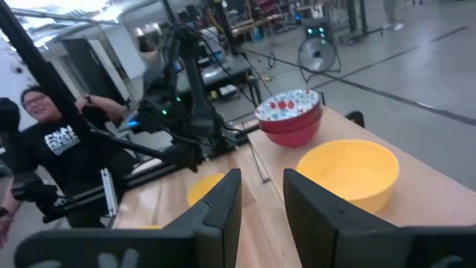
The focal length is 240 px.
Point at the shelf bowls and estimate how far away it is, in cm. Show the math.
Location: (289, 118)
Opposite edges: (258, 125), (321, 113)
Span in the image = sqrt((321 - 258)^2 + (125 - 113)^2) = 64 px
True span ≈ 11.0 cm
Distance from the camera = focal length * true span / span in the image = 240 * 11.0 / 64 = 41.2 cm
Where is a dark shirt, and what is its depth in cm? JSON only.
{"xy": [55, 149], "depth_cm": 82.9}
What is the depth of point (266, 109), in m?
0.485
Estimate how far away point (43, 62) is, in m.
0.632
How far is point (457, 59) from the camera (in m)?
2.757
